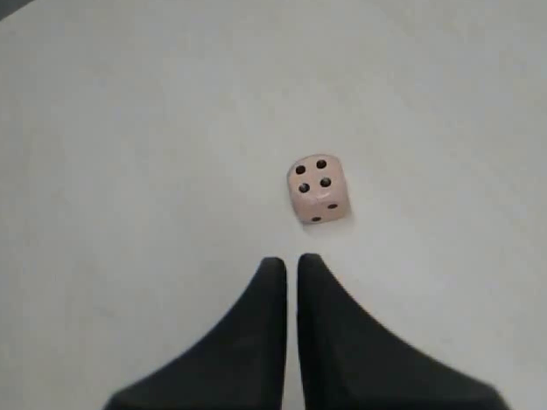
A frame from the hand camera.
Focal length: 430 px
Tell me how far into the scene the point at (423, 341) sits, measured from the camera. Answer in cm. I'd say 21.1 cm.
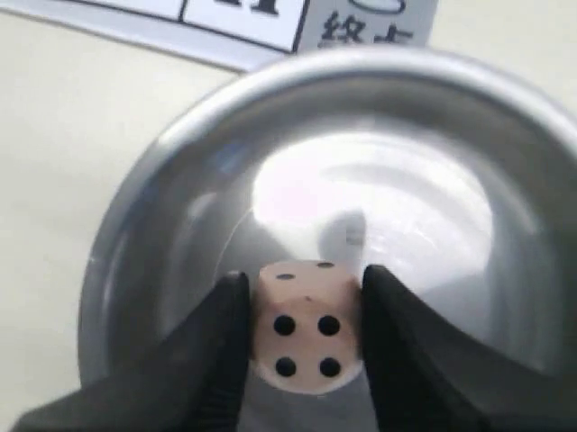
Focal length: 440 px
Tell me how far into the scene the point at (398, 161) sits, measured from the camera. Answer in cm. I'd say 17.5 cm.
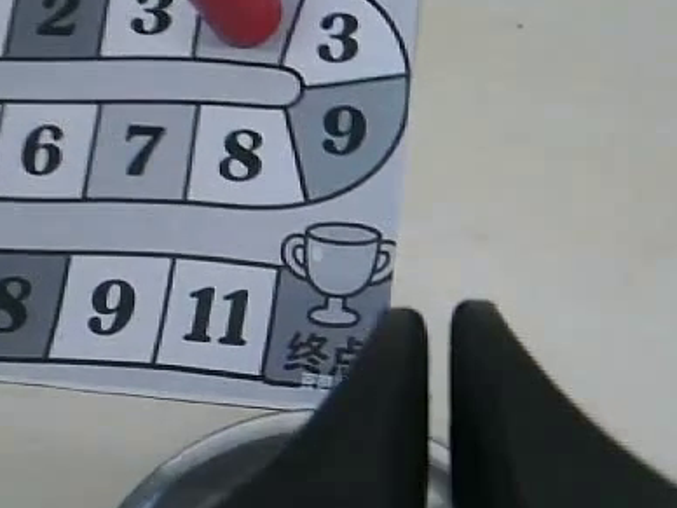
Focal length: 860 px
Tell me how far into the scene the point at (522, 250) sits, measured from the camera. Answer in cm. I'd say 34.6 cm.
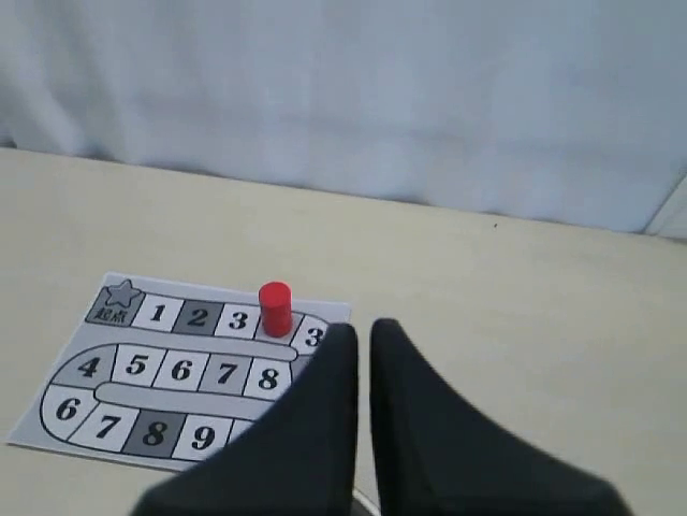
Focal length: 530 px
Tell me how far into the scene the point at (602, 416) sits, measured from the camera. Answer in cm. I'd say 53.6 cm.
